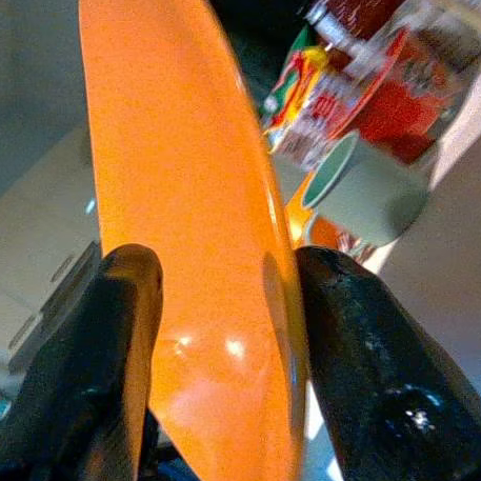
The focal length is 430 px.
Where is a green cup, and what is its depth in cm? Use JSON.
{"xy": [361, 188], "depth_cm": 35.1}
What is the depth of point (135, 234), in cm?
22.6
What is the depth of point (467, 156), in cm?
33.0
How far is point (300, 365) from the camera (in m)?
0.076
